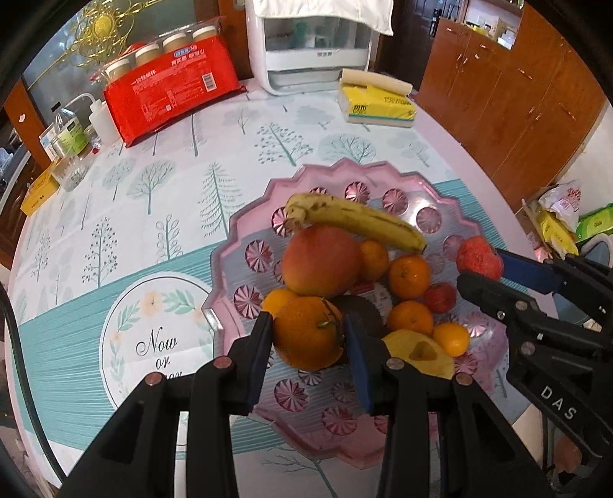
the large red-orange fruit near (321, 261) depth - 18 centimeters
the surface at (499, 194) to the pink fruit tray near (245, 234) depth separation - 12 centimeters
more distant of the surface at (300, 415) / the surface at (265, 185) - The surface at (265, 185)
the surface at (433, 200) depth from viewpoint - 22 centimeters
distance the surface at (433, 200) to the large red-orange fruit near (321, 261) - 15 centimeters
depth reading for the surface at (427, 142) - 36 centimeters
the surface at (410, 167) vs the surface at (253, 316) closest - The surface at (253, 316)
